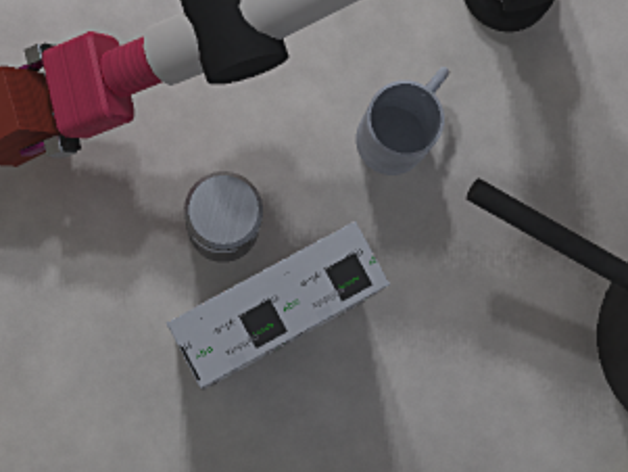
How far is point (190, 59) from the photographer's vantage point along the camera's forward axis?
1.100 metres

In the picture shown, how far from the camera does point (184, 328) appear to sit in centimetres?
106.6

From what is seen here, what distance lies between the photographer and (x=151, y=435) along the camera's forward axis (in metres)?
1.268

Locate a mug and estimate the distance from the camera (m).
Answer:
[401,124], 1.312 m

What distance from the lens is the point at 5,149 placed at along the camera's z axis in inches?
46.98

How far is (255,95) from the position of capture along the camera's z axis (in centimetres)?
131.0

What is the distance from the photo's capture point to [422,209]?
1308 millimetres
